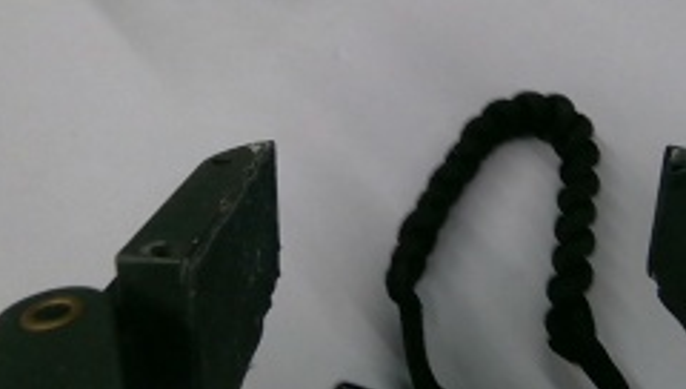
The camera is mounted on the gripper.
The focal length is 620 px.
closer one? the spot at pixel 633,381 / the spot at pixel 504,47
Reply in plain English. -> Of the spot at pixel 633,381 and the spot at pixel 504,47, the one in front from the camera's view is the spot at pixel 633,381.
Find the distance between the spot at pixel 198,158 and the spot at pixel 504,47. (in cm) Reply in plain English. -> From the spot at pixel 198,158 to the spot at pixel 504,47 it is 8.3 cm.
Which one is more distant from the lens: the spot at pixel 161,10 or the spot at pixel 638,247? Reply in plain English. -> Of the spot at pixel 161,10 and the spot at pixel 638,247, the camera is farther from the spot at pixel 161,10.
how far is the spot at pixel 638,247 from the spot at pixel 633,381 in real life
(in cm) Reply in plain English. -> From the spot at pixel 633,381 to the spot at pixel 638,247 it is 2.9 cm.
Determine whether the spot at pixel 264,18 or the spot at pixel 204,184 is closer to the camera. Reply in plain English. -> The nearer to the camera, of the spot at pixel 264,18 and the spot at pixel 204,184, is the spot at pixel 204,184.
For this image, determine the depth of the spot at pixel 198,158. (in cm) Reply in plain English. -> The depth of the spot at pixel 198,158 is 15.6 cm.
